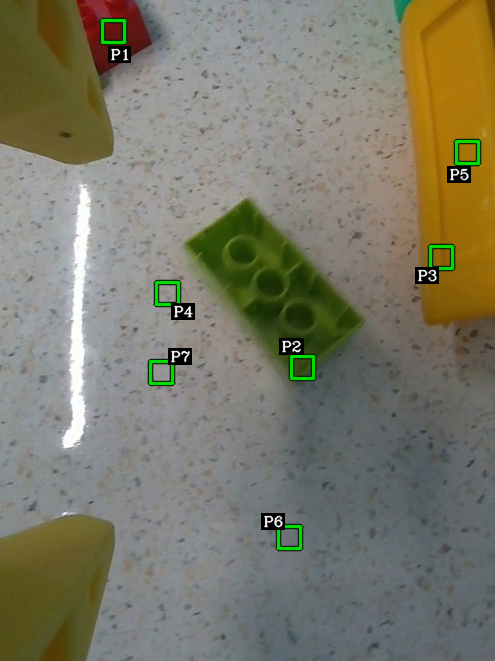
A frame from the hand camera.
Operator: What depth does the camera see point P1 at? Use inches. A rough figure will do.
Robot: I'd say 7 inches.
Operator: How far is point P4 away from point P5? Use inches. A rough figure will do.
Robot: Approximately 5 inches.
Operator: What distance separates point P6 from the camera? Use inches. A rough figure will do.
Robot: Somewhere near 6 inches.
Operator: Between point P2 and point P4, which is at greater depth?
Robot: Looks like point P4.
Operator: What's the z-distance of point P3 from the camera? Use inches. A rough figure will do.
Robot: About 5 inches from the camera.
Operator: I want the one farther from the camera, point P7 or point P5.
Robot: Looks like point P7.
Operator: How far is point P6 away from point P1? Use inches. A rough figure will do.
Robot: About 9 inches.
